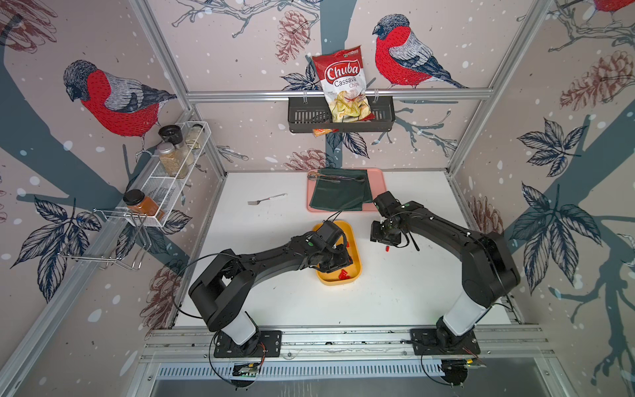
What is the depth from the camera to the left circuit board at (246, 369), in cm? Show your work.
Physical size ≈ 8.4 cm
Opposite edges: (232, 369), (259, 369)
Size in the image = 259 - 232 = 27 px
Focal length ≈ 240 px
Distance = focal length * physical size / size in the image = 240 * 8.4 / 27 = 74.7 cm
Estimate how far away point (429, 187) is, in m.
1.174
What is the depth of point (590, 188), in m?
0.618
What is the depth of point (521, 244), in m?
0.843
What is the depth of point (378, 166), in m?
1.253
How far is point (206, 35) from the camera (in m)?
0.812
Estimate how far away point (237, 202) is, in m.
1.109
